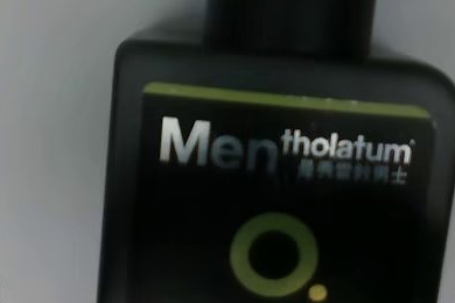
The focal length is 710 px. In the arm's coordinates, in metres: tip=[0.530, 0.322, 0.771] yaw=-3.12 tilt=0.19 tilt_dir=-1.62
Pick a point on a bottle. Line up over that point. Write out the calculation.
Bottle: pixel (278, 216)
Spot straight below the gripper: (226, 276)
Gap right in the picture ≈ 0.010 m
Gap up in the picture ≈ 0.012 m
Picture right, in the arm's axes = (cos(yaw), sin(yaw)) = (cos(-3.12), sin(-3.12)) = (-1.000, -0.022)
Picture up, in the arm's axes = (-sin(yaw), cos(yaw)) = (0.022, -1.000)
Move = gap right × picture right + gap up × picture up = 0.010 × (-1.000, -0.022) + 0.012 × (0.022, -1.000) = (-0.010, -0.012) m
Target = tip + move = (0.530, 0.322) + (-0.010, -0.012) = (0.520, 0.310) m
Length of the move = √((-0.010)² + (-0.012)²) = 0.016 m
Already lined up (within 0.02 m)? 0.016 < 0.02, so yes
